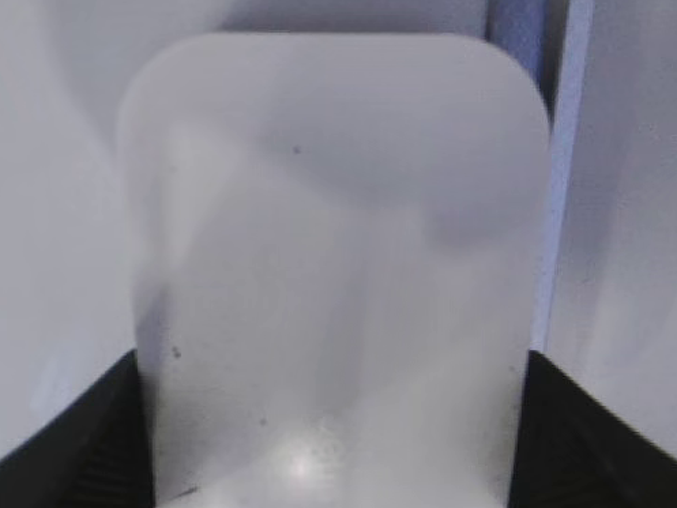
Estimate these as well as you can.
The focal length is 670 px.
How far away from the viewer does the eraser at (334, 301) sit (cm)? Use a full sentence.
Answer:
Seen from the camera, the eraser at (334, 301) lies at a depth of 9.9cm.
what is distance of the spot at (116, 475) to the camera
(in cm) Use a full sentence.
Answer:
The depth of the spot at (116, 475) is 9.3cm.
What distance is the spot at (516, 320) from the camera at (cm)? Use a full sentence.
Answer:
The distance between the lens and the spot at (516, 320) is 10.1cm.
